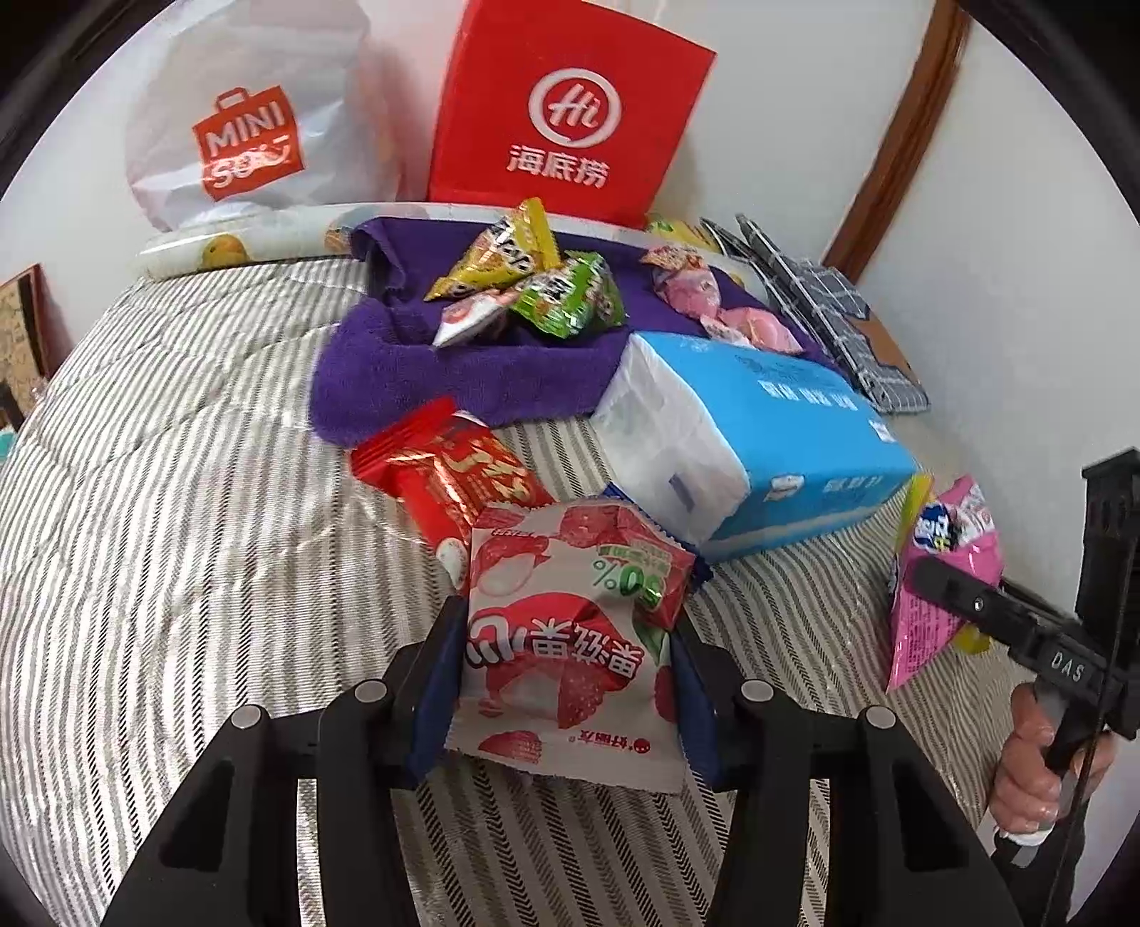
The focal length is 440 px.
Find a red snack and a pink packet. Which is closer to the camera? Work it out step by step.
Red snack: pixel (441, 461), depth ≈ 13.3 cm
Pink packet: pixel (576, 587), depth ≈ 9.7 cm
Compare the depths: 9.7 < 13.3
Closer: pink packet
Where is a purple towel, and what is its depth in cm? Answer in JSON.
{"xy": [377, 368], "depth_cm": 14.7}
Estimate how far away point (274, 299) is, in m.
0.224
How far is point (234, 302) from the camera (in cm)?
21.3
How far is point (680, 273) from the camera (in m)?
0.325
